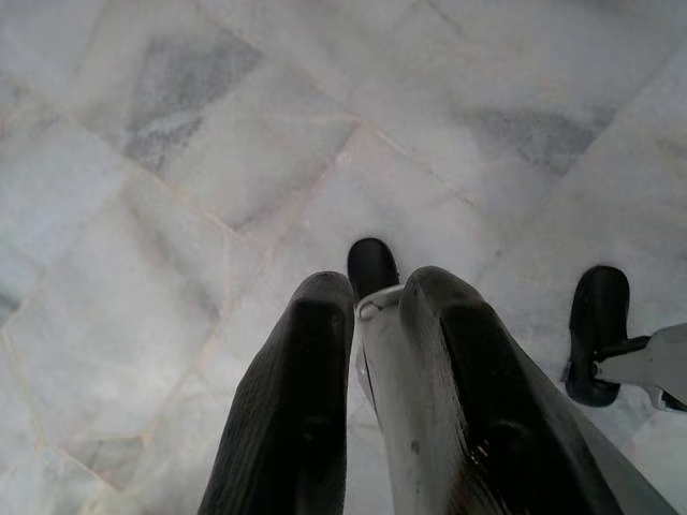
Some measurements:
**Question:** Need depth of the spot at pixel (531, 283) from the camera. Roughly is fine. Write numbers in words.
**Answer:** sixty-three centimetres

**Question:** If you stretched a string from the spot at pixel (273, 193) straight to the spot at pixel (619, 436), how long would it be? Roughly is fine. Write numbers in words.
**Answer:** sixty-three centimetres

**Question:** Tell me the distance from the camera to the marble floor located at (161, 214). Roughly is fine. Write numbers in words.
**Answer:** sixty-seven centimetres

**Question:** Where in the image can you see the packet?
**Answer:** can't see any packet

